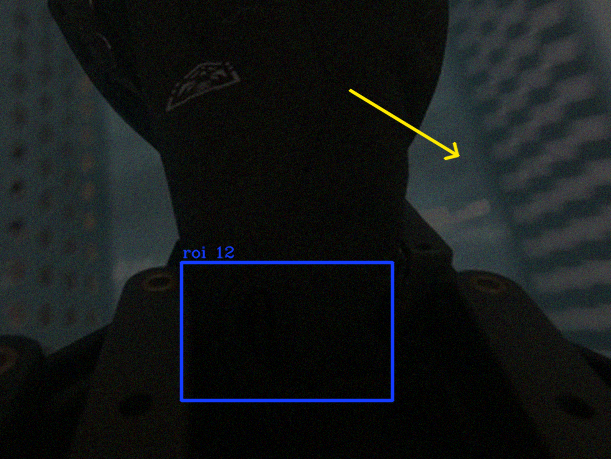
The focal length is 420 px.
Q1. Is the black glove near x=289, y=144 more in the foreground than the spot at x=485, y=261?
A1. Yes.

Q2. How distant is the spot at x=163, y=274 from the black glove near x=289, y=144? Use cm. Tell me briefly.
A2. 3.5 cm

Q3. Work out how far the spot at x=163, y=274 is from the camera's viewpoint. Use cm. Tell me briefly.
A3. Around 8.0 cm.

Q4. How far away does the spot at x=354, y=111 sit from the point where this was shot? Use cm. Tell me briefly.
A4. 7.8 cm from the camera.

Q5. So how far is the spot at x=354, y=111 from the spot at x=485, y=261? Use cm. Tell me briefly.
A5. approx 14.1 cm

